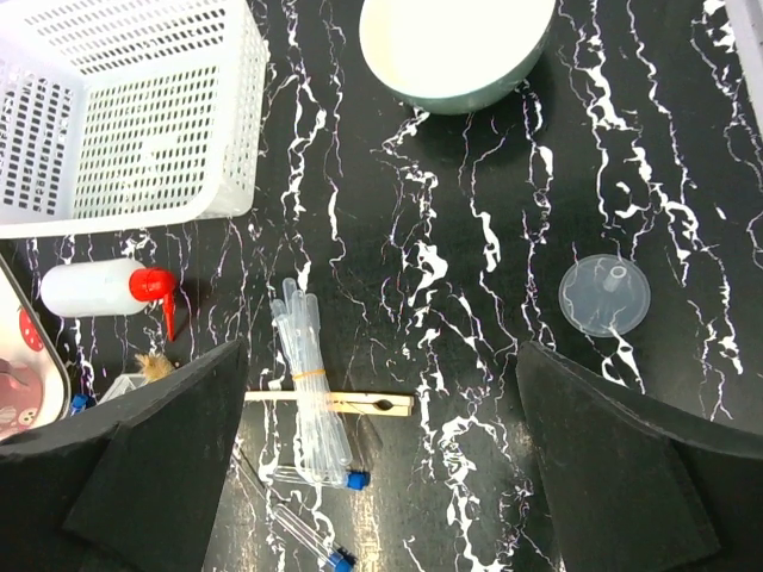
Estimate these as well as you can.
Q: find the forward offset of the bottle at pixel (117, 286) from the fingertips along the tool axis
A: About 222 millimetres.
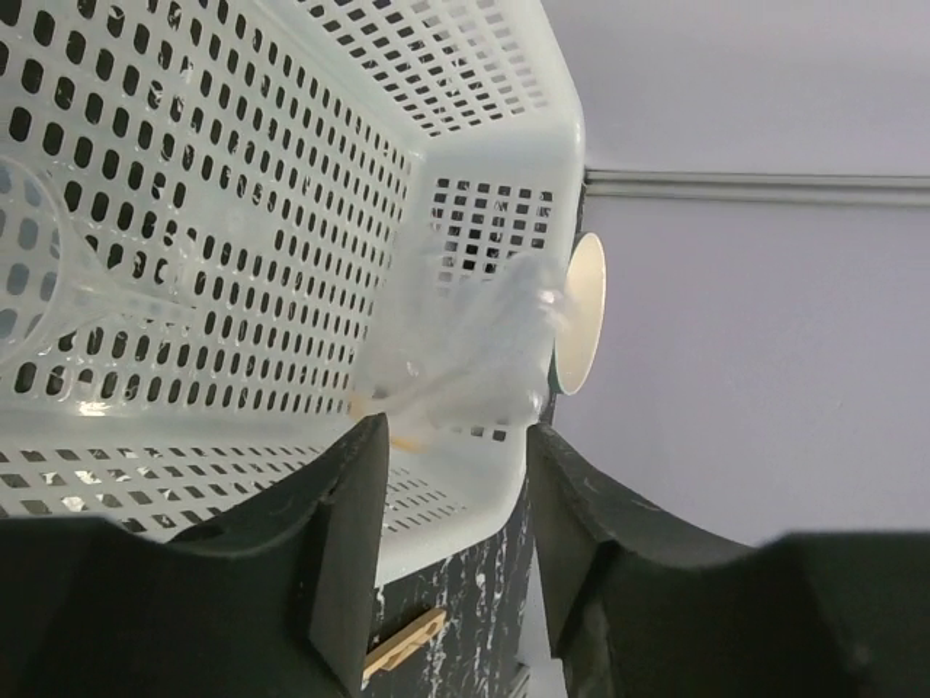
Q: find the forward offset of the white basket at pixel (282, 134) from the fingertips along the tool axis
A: About 171 millimetres.
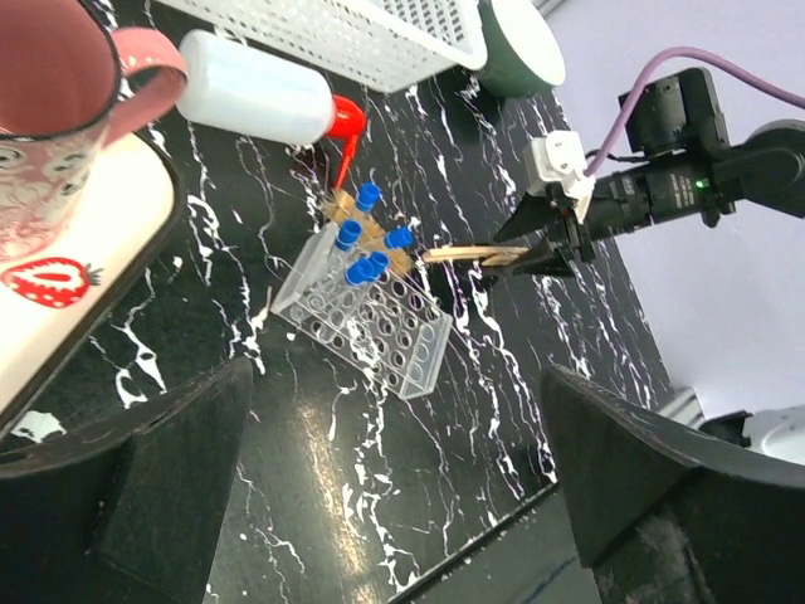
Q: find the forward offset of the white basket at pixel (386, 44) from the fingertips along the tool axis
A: About 359 millimetres.
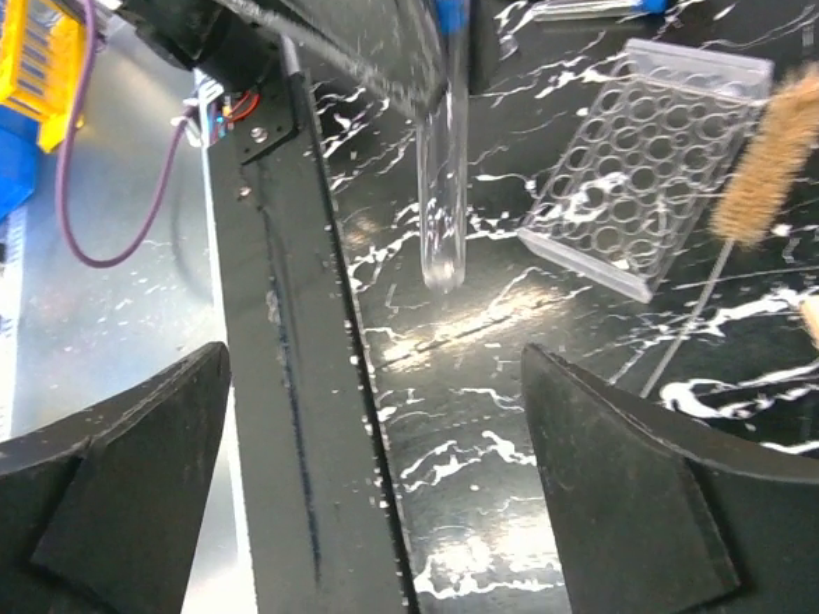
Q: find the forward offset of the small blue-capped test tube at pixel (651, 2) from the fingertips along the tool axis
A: About 273 millimetres.
